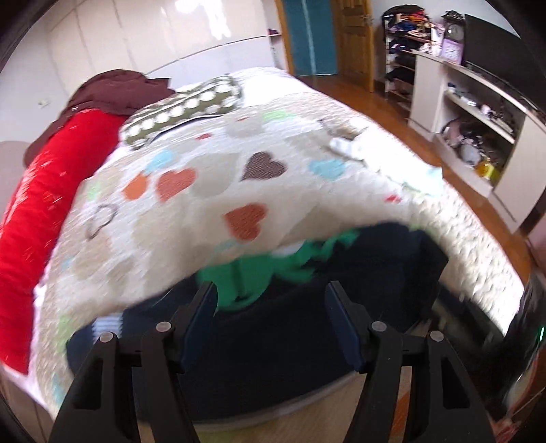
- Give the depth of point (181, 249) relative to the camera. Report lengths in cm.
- About 26 centimetres.
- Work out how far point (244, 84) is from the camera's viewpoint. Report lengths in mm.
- About 759 millimetres.
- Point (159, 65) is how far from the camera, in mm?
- About 1252 millimetres.
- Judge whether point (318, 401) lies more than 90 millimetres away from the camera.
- Yes.
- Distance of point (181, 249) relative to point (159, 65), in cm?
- About 201 centimetres.
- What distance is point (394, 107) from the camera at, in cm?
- About 157 centimetres.
